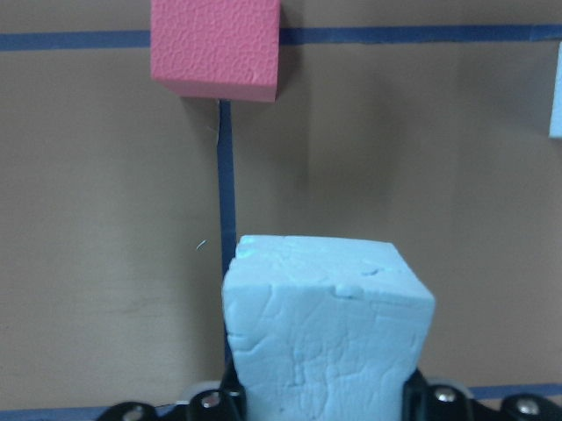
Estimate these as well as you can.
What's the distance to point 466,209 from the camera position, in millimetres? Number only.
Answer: 269
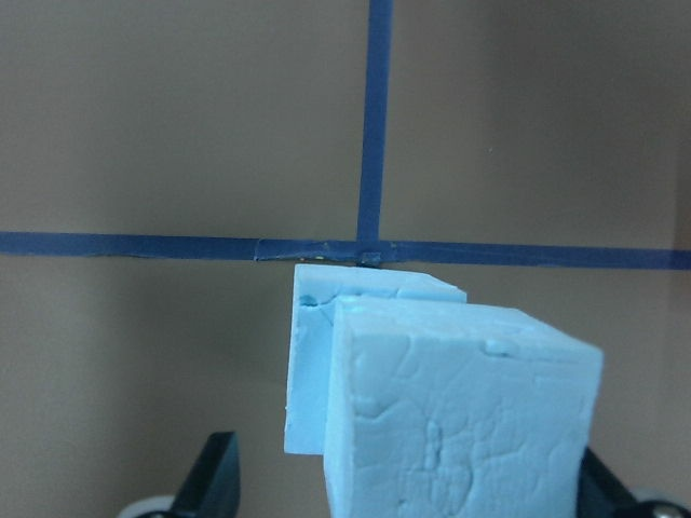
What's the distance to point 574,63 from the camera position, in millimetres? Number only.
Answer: 233
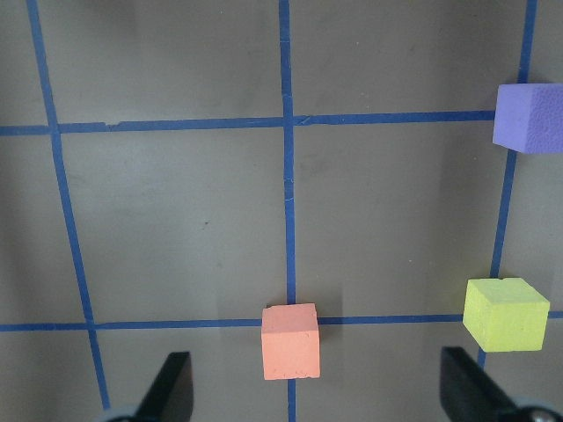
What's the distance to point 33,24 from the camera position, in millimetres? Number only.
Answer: 397
